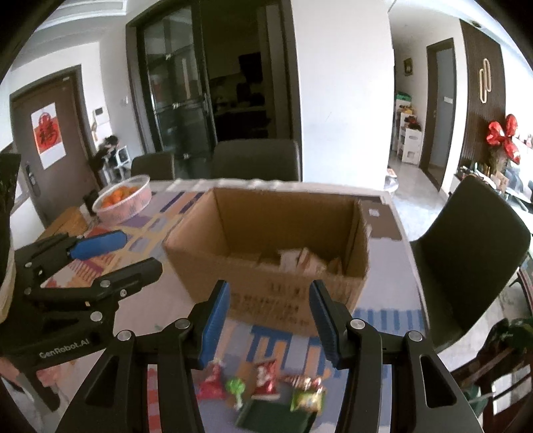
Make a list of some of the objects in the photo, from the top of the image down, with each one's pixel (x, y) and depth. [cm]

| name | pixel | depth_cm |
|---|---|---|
| white storage drawer | [411, 152] | 263.2 |
| dark chair | [265, 159] | 76.4 |
| dark chair | [160, 166] | 84.3 |
| pink plastic basket | [114, 215] | 54.4 |
| cardboard box | [235, 236] | 38.1 |
| red candy wrapper | [302, 382] | 19.9 |
| green lollipop | [235, 386] | 19.6 |
| red candy wrapper | [212, 387] | 19.9 |
| red candy wrapper | [266, 388] | 19.6 |

